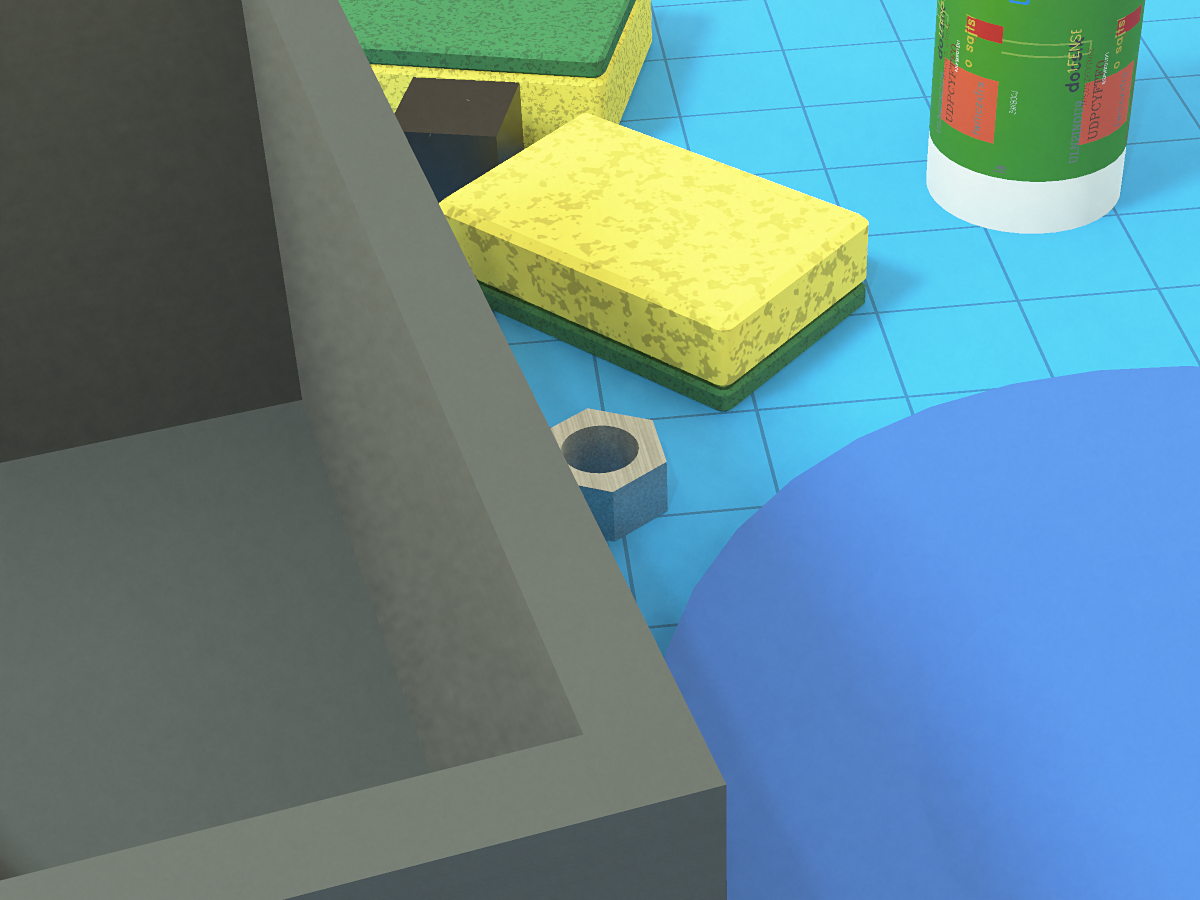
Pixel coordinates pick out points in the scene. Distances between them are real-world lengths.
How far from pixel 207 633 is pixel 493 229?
129 mm

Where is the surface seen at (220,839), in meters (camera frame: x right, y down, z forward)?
(-0.040, 0.041, 0.225)

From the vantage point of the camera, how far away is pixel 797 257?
48.5 centimetres

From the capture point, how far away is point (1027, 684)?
15.86 inches

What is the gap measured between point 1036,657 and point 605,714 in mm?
191

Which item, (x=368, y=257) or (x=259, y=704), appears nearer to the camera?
(x=368, y=257)

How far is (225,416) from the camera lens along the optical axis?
1.581 feet

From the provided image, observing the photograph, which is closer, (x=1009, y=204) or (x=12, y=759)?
(x=12, y=759)

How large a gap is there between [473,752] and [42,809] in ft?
0.340

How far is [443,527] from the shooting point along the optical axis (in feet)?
1.007

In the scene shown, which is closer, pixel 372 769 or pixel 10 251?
pixel 372 769

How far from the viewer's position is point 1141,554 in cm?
43.1

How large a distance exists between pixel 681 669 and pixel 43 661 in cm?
12.7

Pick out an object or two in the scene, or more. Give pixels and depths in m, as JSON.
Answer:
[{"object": "nut", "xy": [616, 468], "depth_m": 0.462}]

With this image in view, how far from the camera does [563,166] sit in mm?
521

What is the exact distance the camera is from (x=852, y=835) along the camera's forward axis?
1.206 ft

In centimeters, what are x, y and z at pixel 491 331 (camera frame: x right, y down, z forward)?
(-1.5, -1.6, 29.8)

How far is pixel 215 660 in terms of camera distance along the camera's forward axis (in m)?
0.418
